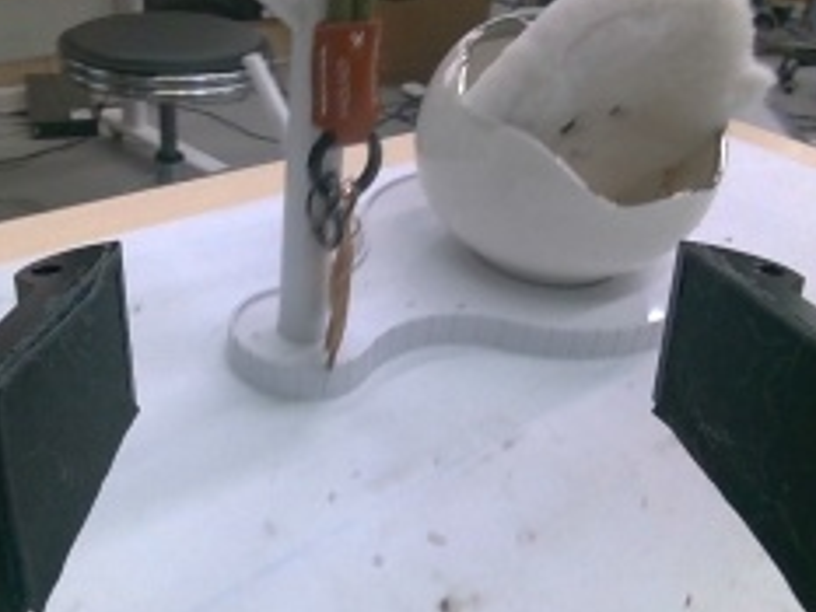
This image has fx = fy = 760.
**Swinging the camera right or left: which one points it more at the plush?
1. left
2. right**
2

**Splitting the image with a vertical line between the orange tag seen at (x=348, y=40) and the plush, is the orange tag seen at (x=348, y=40) in the right or left part?
1. left
2. right**
1

